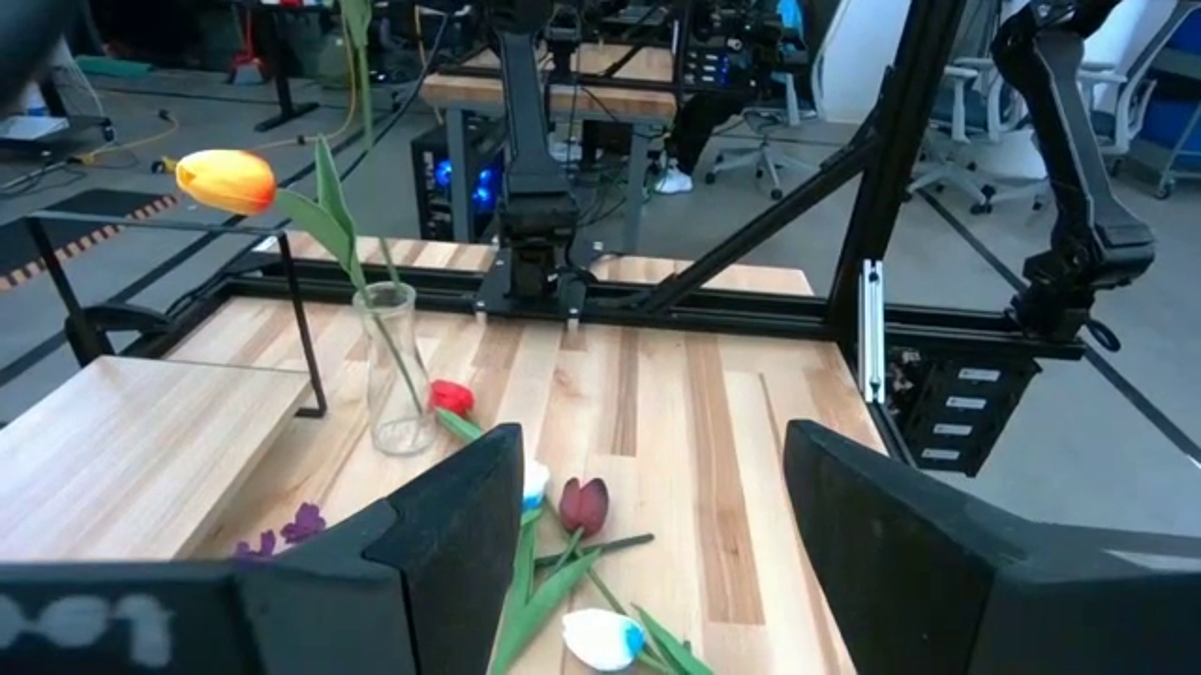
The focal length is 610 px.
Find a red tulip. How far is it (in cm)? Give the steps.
Position in the image: (586, 499)
Opposite edges: (584, 484), (584, 537)
Size in the image = 537 − 484 = 53 px
Real size ≈ 3.8 cm
Distance from the camera = focal length × real size / size in the image = 610 × 3.8 / 53 = 43.7 cm
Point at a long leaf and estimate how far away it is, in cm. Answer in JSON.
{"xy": [556, 587], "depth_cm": 40.3}
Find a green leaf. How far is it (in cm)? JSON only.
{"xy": [310, 216], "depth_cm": 36.6}
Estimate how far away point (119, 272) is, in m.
2.321
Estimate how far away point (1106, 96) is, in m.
3.063
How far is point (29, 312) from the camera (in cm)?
202.8
